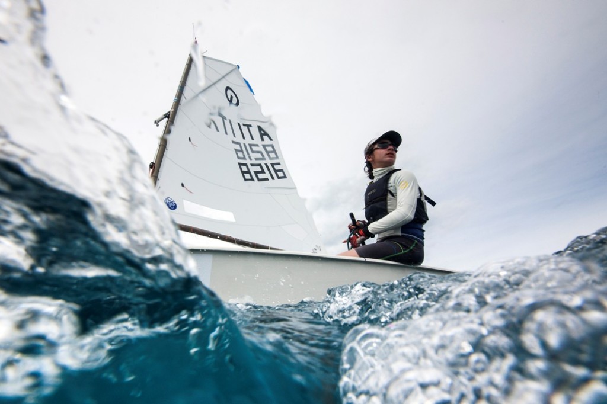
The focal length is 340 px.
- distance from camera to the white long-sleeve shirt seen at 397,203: 2.25 m.
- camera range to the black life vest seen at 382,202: 2.35 m.
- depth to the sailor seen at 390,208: 2.33 m.
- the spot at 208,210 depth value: 3.34 m.
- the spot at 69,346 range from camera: 0.74 m.
